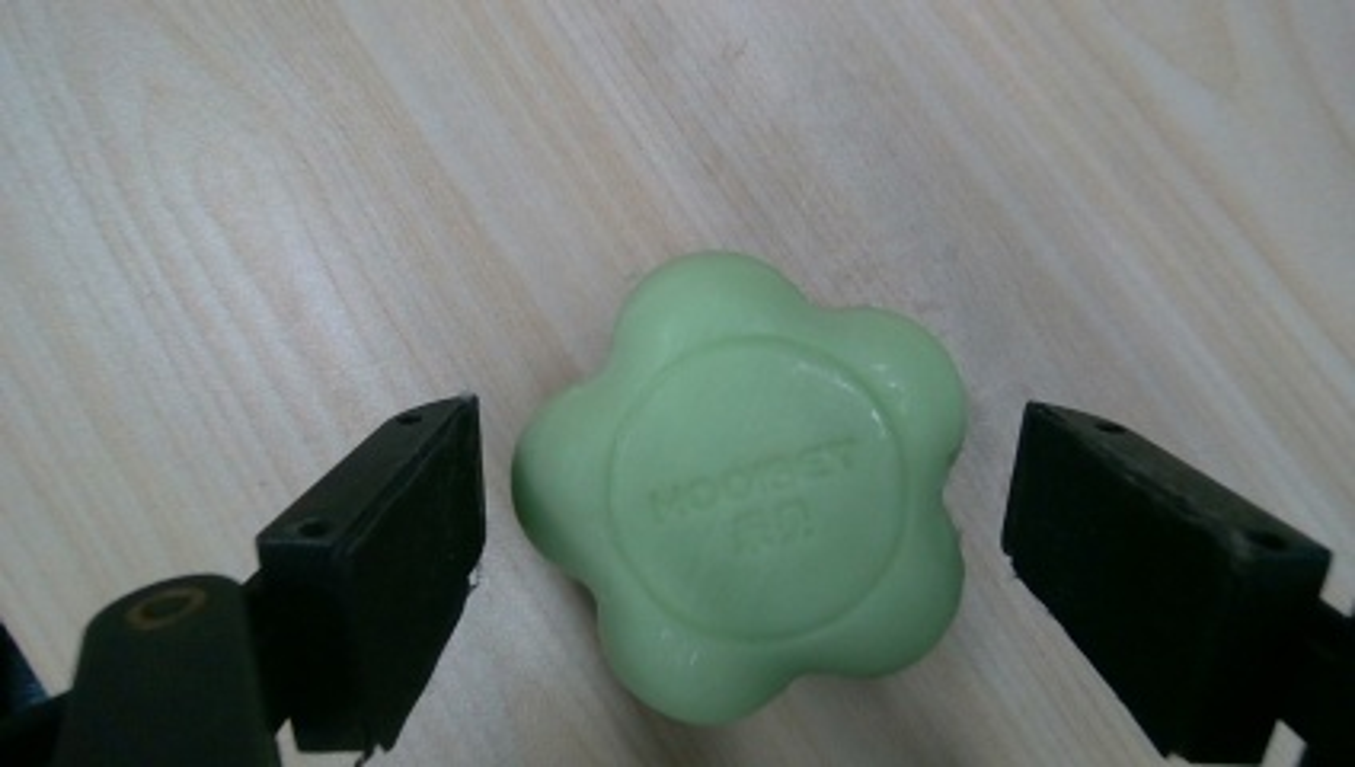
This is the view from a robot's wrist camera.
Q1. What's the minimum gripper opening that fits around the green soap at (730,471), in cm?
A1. Approximately 5.7 cm

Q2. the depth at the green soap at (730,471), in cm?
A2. Approximately 8.9 cm

